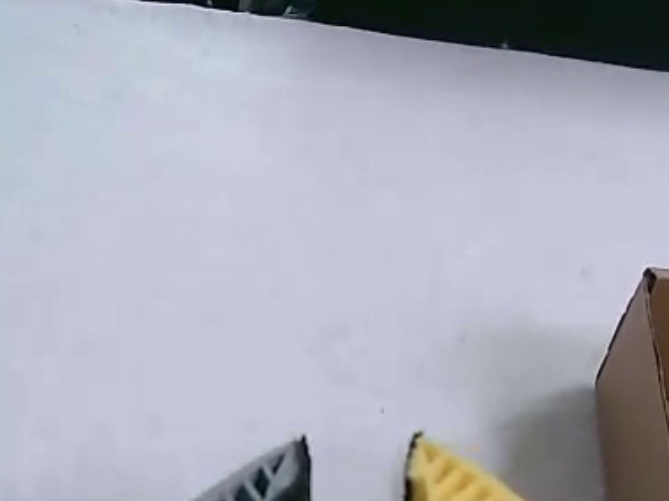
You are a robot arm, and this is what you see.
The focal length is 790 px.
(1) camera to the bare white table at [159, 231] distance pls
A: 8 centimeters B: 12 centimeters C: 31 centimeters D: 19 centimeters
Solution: C
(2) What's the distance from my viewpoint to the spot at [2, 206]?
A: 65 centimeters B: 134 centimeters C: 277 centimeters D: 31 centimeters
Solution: D
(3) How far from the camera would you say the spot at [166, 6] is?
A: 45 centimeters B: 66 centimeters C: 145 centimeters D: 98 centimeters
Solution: A
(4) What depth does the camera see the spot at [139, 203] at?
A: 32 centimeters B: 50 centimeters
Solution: A
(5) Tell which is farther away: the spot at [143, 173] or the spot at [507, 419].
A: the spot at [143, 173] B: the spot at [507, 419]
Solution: A
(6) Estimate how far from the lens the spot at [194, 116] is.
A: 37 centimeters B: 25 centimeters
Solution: A
